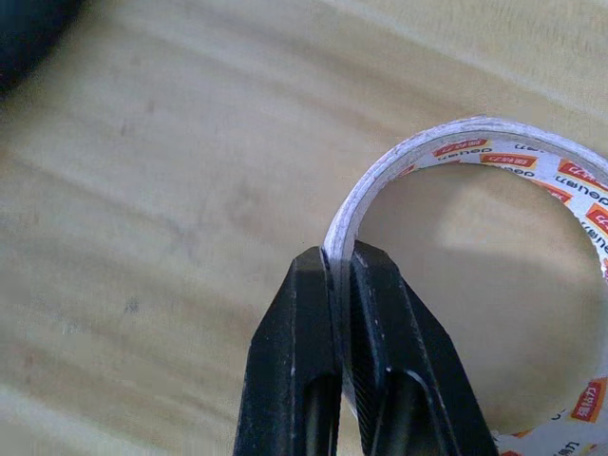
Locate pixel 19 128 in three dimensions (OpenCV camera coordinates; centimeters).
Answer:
(-8.7, -3.0, 11.5)

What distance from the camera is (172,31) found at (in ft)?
0.391

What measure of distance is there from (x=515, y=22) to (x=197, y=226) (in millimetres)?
125

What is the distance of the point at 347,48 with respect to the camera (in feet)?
0.393

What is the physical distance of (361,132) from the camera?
0.116 meters

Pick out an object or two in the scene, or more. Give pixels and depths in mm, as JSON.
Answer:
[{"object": "white tape", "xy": [476, 180], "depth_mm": 115}]

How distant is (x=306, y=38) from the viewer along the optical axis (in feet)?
0.393

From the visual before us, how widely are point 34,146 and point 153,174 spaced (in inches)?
1.52

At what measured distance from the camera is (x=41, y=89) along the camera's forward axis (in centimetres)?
11.6

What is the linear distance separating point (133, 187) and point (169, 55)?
4.4 centimetres

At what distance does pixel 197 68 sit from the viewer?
11.8cm

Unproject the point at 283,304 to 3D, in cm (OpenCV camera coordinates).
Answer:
(-0.2, 1.5, 7.2)

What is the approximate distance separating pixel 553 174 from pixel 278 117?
83mm

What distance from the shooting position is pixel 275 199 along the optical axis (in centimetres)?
11.3

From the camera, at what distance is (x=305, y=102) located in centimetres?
11.7
